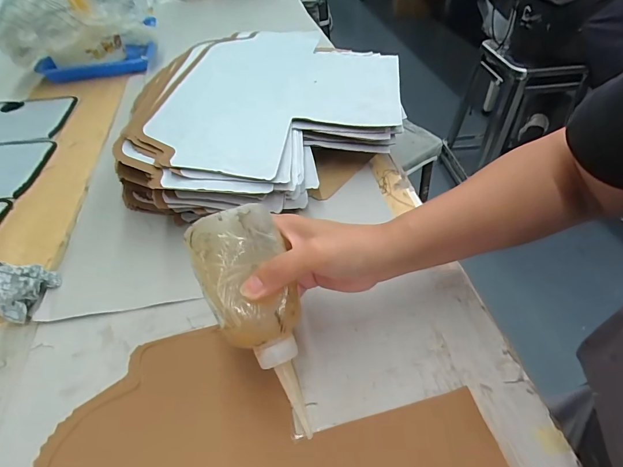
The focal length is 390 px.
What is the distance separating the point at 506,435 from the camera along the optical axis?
0.893ft

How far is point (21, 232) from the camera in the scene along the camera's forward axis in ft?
1.488

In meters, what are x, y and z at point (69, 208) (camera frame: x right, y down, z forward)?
(-0.303, -0.031, 0.486)

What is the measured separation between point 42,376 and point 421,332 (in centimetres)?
32.2

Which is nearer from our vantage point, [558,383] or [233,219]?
[233,219]

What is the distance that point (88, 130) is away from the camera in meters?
0.610

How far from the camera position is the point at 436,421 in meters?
0.286

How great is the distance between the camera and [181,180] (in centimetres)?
39.8

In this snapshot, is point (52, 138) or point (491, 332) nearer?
point (491, 332)

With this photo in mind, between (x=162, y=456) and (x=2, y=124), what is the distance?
2.018ft

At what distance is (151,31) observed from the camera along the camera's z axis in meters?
0.796

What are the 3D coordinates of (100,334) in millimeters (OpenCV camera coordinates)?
(-190, 91, 349)

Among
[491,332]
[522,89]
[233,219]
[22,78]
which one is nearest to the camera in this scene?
[233,219]

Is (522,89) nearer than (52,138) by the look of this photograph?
No

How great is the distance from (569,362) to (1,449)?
1450mm

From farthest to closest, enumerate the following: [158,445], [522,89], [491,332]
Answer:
[522,89], [491,332], [158,445]

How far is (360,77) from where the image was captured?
529 mm

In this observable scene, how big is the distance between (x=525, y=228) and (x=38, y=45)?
2.564ft

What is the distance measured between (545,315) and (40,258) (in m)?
1.398

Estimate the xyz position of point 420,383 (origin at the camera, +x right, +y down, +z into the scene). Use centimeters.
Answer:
(8.5, 11.6, 30.1)

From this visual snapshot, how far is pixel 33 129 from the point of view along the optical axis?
1.998 ft

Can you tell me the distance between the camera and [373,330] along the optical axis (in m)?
0.337

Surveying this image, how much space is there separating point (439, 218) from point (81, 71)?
735mm
